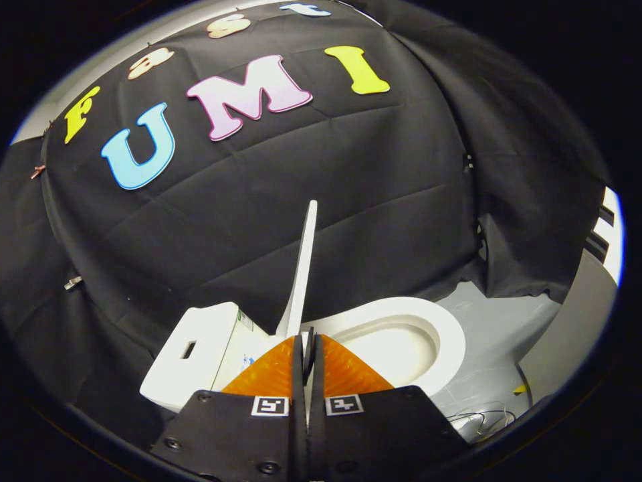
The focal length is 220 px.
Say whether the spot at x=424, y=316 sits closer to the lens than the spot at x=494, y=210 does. yes
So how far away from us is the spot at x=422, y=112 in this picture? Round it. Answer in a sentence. Along the camera's viewing axis, the spot at x=422, y=112 is 64 cm out.
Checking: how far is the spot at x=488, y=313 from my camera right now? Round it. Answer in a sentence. In this image, the depth of the spot at x=488, y=313 is roughly 68 cm.
